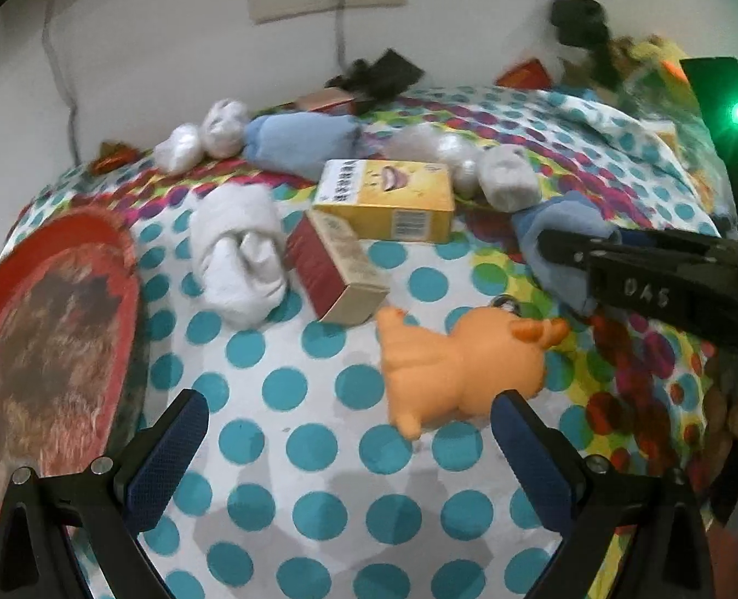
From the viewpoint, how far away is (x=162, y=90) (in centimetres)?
28.5

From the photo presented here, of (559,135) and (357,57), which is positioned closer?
(559,135)

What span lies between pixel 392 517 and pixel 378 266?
0.141 m

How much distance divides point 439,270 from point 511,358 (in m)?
0.091

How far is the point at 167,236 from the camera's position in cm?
23.5

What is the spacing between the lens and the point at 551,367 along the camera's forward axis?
0.161m

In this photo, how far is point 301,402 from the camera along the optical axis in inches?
6.29

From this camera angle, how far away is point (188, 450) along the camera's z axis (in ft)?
0.277

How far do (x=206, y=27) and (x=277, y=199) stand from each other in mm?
238

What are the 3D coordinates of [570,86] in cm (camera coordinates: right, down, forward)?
(30.8, -31.5, 36.5)

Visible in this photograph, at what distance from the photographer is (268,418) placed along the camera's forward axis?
156 mm

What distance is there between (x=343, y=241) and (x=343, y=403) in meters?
0.084

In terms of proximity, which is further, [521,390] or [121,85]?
[121,85]

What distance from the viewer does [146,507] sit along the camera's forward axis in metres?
0.058

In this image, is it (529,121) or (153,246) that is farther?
(529,121)

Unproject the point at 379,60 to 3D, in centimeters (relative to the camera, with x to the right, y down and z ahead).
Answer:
(1.7, -28.4, 32.9)

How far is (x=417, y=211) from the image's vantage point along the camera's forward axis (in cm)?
19.4

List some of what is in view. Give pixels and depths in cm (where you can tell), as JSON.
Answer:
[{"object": "round red tray", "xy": [39, 340]}, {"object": "orange rubber toy animal", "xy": [455, 367], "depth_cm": 12.3}, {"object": "yellow box", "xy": [395, 197], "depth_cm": 19.8}, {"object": "white sock roll", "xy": [241, 258], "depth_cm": 17.0}, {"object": "red-and-tan box", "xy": [340, 263], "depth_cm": 16.4}]
